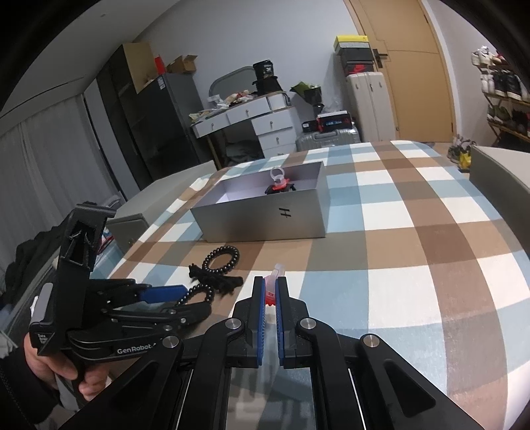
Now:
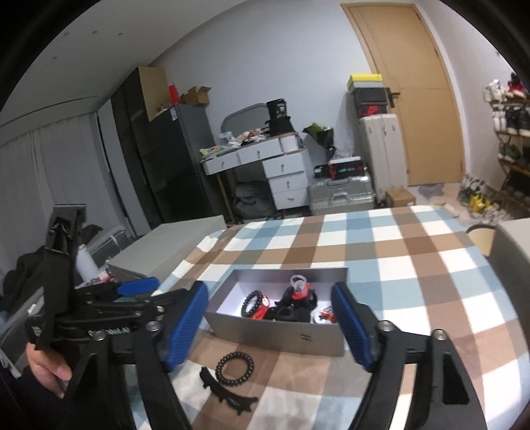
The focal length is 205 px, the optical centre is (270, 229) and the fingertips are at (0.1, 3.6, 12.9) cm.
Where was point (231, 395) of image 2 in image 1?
[216, 279]
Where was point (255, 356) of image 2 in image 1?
[241, 248]
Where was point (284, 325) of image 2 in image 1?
[264, 201]
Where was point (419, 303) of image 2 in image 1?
[396, 199]
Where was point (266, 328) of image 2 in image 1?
[248, 209]
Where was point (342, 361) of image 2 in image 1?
[323, 241]
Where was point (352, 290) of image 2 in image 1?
[332, 193]
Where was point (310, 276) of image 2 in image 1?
[289, 174]
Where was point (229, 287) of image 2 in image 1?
[218, 196]
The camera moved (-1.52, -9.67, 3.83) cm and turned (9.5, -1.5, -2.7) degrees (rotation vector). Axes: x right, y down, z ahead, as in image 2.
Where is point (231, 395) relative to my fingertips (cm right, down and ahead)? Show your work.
Match in image 1: (216, 279)
Lens distortion: too large to triangulate
Depth ≈ 17.1 cm
Right of the camera ≈ -4.4 cm
Down from the camera ≈ 18.6 cm
Offset = (right, down, depth) − fingertips = (-4.4, 18.6, 17.1) − (0.1, 3.6, 12.9) = (-4.5, 15.0, 4.2) cm
Between the fingers? no
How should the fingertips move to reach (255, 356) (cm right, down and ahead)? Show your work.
Match in image 1: (241, 248)
Lens distortion: too large to triangulate
Depth ≈ 23.0 cm
Right of the camera ≈ -1.9 cm
Down from the camera ≈ 16.6 cm
Offset = (right, down, depth) − fingertips = (-1.9, 16.6, 23.0) − (0.1, 3.6, 12.9) = (-2.0, 13.0, 10.1) cm
Between the fingers? no
